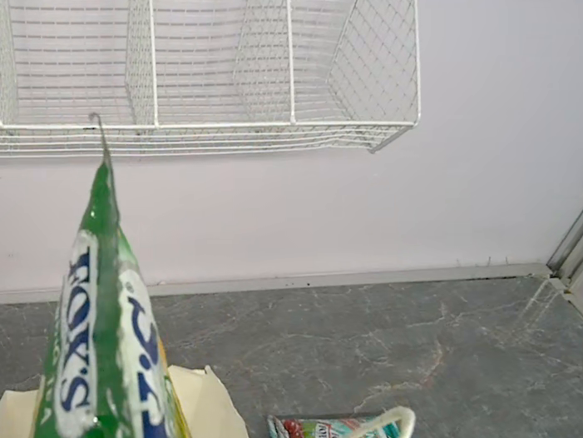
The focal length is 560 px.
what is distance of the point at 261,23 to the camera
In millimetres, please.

~583 millimetres

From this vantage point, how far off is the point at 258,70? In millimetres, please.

~609 millimetres

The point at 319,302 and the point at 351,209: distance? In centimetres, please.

~12.0 centimetres

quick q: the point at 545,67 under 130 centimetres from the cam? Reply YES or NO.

YES

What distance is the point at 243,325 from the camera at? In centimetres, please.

~69.9 centimetres

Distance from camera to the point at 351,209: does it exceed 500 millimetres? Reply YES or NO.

YES

